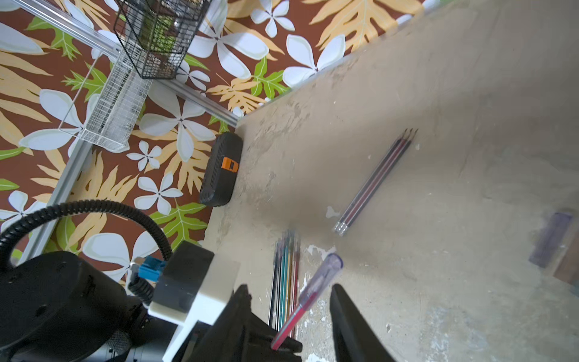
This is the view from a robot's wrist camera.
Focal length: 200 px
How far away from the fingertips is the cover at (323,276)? About 3.0 cm
